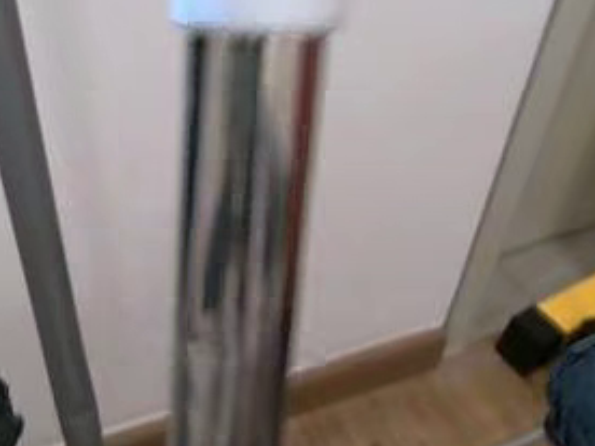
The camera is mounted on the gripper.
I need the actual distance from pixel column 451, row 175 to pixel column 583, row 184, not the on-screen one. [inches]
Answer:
approximately 12.2 in
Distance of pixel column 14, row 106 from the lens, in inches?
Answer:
approximately 12.2 in
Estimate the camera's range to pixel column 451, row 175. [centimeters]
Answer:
approximately 76.9 cm
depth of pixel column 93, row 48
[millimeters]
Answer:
approximately 490 mm
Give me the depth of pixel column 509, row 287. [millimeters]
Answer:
approximately 1037 mm
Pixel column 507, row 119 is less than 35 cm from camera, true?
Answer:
nope
